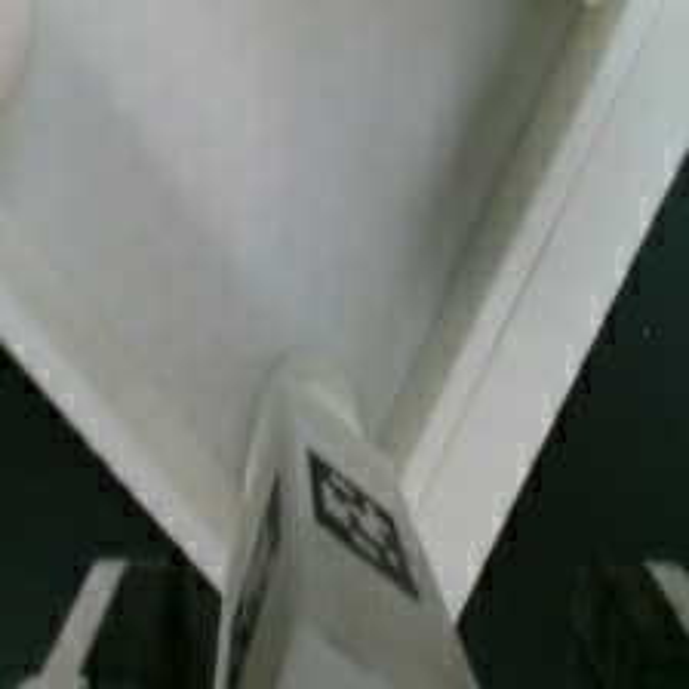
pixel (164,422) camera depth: 14 cm
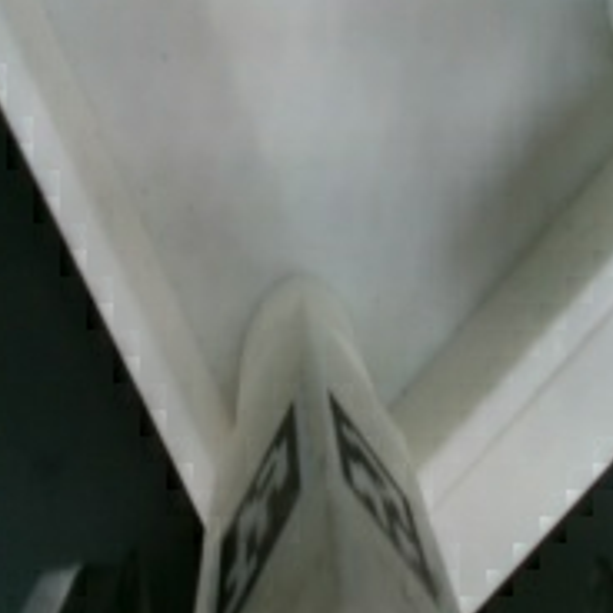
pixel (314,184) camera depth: 14 cm
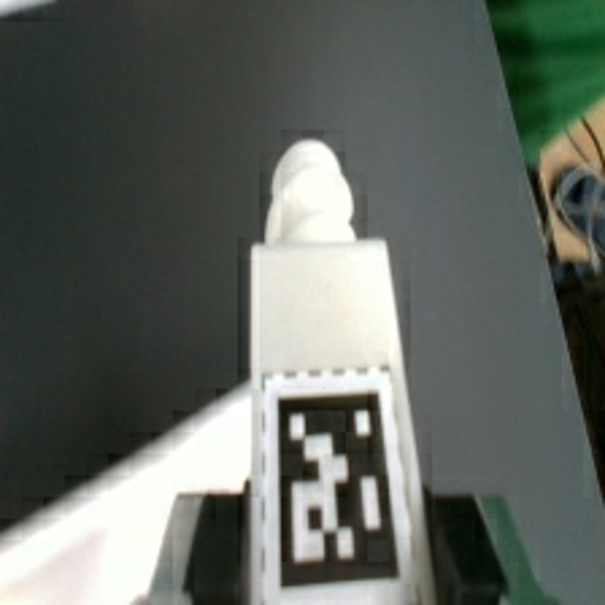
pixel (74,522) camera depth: 19 cm
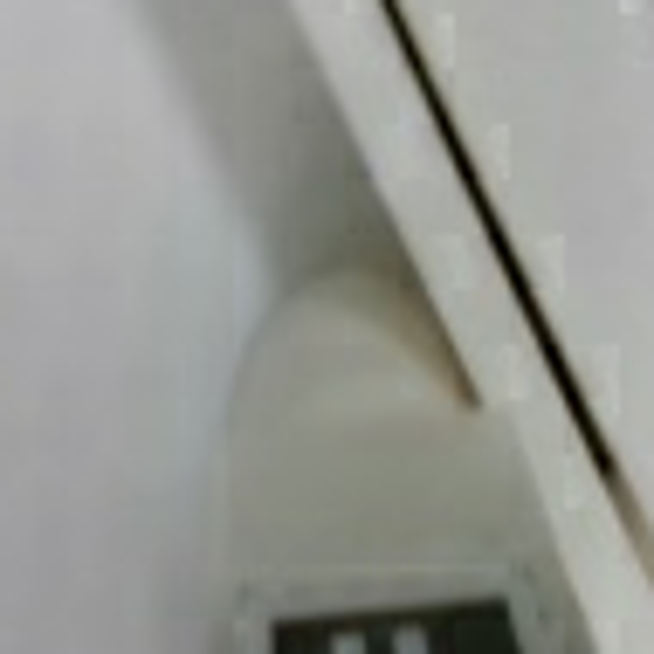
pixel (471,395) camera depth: 12 cm
